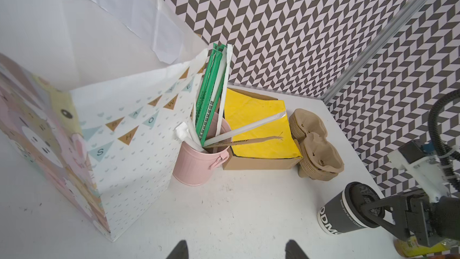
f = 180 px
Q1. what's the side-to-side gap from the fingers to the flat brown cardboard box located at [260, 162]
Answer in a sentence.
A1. It comes to 7.0 centimeters to the right.

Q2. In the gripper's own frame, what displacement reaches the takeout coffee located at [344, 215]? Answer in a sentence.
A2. Measured from the fingertips in gripper coordinates, the takeout coffee located at [344, 215] lies 23.4 centimeters to the right, 20.2 centimeters down and 21.6 centimeters forward.

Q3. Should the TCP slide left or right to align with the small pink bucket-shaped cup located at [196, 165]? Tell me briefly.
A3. Left for the small pink bucket-shaped cup located at [196, 165].

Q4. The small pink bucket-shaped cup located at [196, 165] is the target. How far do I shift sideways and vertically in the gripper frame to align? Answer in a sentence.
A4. To line the gripper up with the small pink bucket-shaped cup located at [196, 165] in its own frame, it should move 6.2 centimeters to the left and 8.2 centimeters down.

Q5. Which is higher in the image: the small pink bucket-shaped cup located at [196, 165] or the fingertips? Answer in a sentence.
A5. The small pink bucket-shaped cup located at [196, 165] is higher in the image.

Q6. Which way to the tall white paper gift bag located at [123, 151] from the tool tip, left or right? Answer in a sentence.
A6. It's left for the tall white paper gift bag located at [123, 151].

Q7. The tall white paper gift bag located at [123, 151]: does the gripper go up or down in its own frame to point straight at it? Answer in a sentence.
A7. In the end effector's frame, pointing straight at the tall white paper gift bag located at [123, 151] requires the gripper to move up.

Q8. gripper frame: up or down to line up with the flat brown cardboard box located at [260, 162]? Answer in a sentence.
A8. In the gripper's frame, the vertical direction toward the flat brown cardboard box located at [260, 162] is down.

